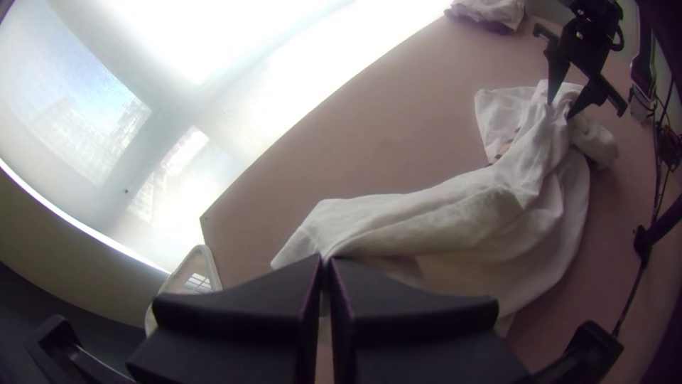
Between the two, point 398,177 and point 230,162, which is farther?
point 230,162

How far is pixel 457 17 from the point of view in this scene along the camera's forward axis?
1.676 feet

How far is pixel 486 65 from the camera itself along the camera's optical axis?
15.92 inches

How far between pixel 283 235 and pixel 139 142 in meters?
0.49

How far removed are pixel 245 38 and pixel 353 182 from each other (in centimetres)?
47.3

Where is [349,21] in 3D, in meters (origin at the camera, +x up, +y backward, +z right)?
(0.536, -0.609, 0.078)

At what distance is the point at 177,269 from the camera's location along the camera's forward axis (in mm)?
538

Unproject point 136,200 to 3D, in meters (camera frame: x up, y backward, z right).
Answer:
(-0.010, -0.602, -0.582)

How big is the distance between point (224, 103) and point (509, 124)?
66.1 cm

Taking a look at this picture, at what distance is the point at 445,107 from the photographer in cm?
40.4

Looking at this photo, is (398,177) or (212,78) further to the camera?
(212,78)

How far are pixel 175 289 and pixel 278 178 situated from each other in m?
0.43

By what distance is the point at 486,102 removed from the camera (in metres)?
0.34

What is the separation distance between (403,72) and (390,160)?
0.872 ft

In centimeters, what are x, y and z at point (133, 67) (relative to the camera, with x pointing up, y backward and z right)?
(32.2, -40.6, -47.3)

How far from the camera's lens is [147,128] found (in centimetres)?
51.8

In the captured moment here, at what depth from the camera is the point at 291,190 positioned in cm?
48.4

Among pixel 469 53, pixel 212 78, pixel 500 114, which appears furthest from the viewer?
pixel 212 78

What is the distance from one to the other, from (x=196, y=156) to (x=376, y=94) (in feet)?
1.70

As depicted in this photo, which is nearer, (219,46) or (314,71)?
(219,46)

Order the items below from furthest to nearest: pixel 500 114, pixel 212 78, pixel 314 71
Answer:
pixel 314 71, pixel 212 78, pixel 500 114

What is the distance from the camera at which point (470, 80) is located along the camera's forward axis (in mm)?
407

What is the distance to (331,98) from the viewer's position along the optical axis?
58.5 cm
